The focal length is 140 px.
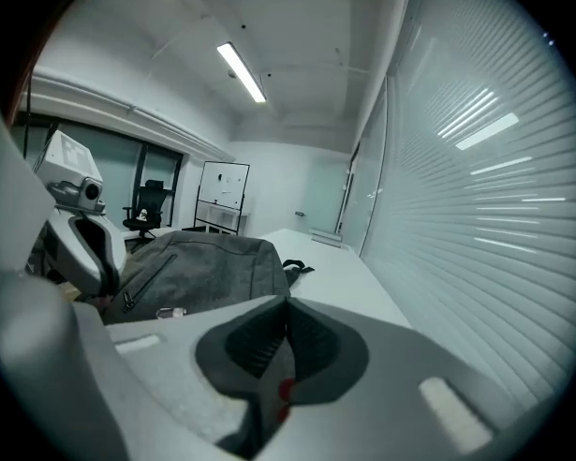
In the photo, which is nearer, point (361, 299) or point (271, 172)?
point (361, 299)

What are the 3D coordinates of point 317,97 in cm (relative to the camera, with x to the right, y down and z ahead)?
(64.1, -281.8, 229.1)

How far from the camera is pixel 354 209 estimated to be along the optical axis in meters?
1.40

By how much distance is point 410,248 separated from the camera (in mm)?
387

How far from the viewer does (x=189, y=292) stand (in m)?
0.19

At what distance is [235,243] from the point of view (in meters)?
0.35

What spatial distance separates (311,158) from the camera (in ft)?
9.47

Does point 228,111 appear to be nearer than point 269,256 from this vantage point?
No

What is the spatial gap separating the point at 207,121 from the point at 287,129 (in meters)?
1.89

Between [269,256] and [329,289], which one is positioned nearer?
[269,256]

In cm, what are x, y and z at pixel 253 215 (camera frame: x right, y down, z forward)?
(-84.0, -35.1, 334.9)

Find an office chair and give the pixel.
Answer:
[151,199]

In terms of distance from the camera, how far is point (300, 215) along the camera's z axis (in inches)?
120.08

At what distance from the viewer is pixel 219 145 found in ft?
10.01

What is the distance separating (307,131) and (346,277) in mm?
3430

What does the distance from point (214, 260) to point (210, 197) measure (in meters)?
3.17

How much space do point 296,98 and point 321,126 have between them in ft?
2.83

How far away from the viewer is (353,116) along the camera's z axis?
8.307ft
